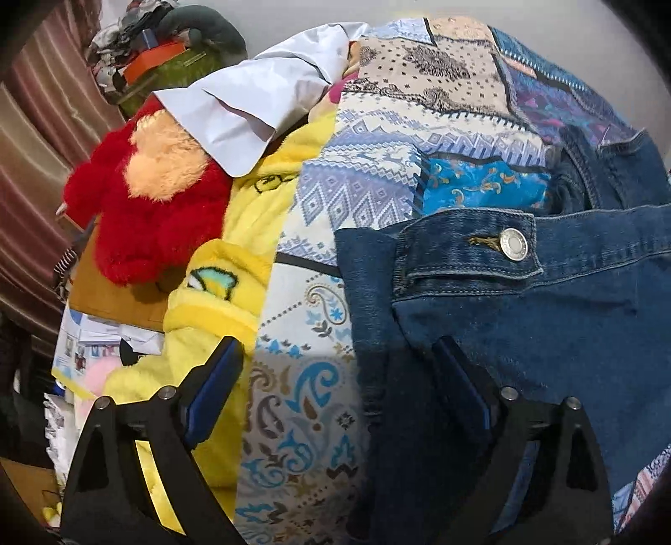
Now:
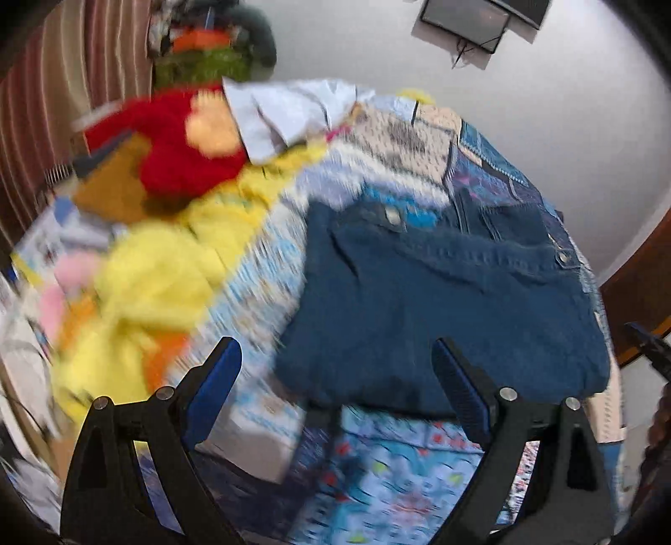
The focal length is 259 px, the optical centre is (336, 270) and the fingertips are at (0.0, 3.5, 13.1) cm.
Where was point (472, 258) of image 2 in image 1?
[620, 258]
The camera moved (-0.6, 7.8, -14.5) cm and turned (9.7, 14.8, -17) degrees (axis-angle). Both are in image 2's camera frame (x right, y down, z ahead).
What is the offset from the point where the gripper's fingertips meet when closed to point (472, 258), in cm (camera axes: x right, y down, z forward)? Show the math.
Match in image 1: (620, 258)
Lens distortion: too large to triangulate
Depth by eye: about 28.5 cm
Right of the camera: about 16.6 cm
Down from the camera: about -1.4 cm
From the fingertips = (right, down, depth) - fingertips = (16.6, -1.4, 28.5) - (0.0, 3.5, 13.1) = (16.6, -4.9, 15.4) cm
If I closed now, would that point be between the fingertips? no
